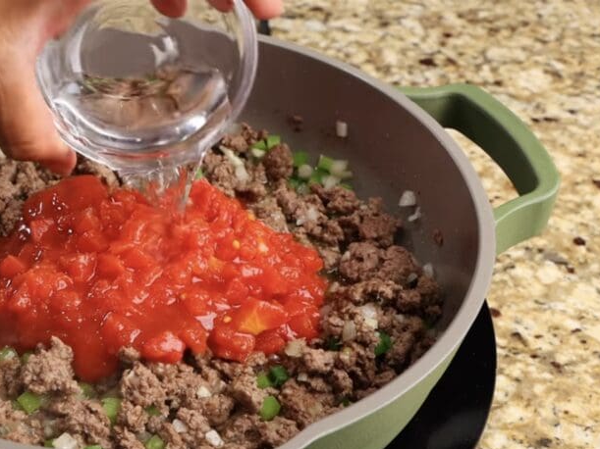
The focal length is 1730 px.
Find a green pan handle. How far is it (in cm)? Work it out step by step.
Location: (503, 151)
Edge pixels: (450, 86), (545, 225)
Span in pixels = √((545 − 450)² + (225 − 86)²) = 168 px
Physical span ≈ 7.5 cm
Distance from the camera = focal length × physical span ÷ span in pixels = 1730 × 7.5 ÷ 168 = 77.2 cm
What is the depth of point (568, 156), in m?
0.94
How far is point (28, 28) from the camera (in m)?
0.70
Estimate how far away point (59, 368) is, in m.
0.74
